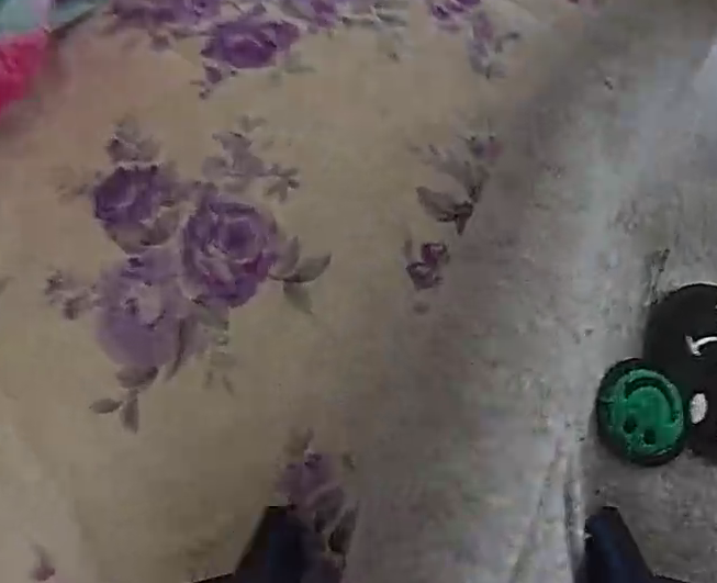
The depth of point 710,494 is 110 mm.
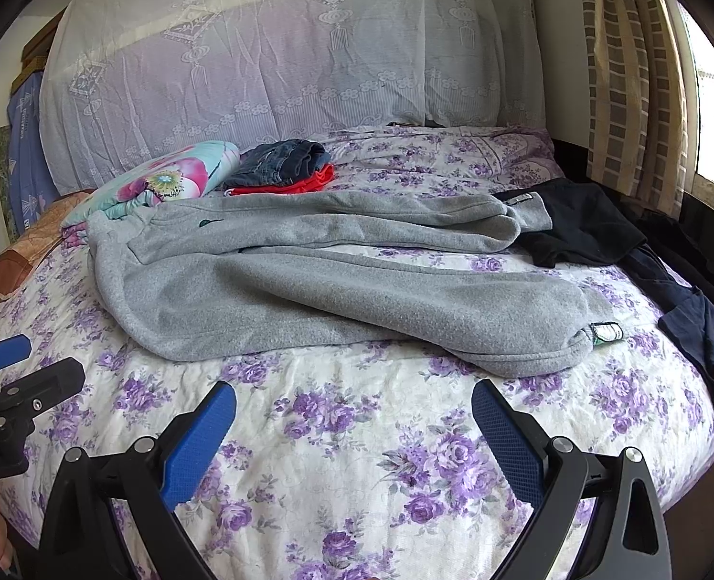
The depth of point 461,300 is 240 mm.
